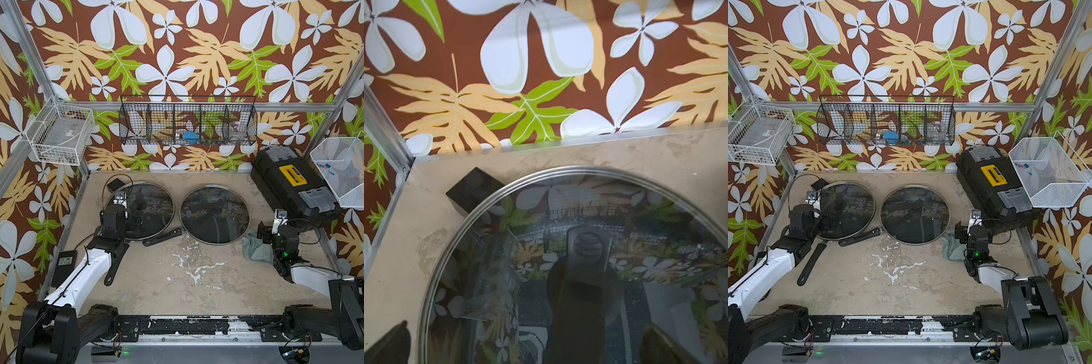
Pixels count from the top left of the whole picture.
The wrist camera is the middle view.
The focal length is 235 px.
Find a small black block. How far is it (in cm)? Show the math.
Position in the image: (473, 189)
Endpoints: (453, 204), (490, 175)
Size in pixels = √((490 - 453)² + (204 - 175)²) = 47 px
True size ≈ 7.2 cm
Depth = focal length · true size / size in pixels = 235 · 7.2 / 47 = 36.0 cm
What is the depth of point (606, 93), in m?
0.433
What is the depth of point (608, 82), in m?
0.418
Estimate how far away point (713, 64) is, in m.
0.393
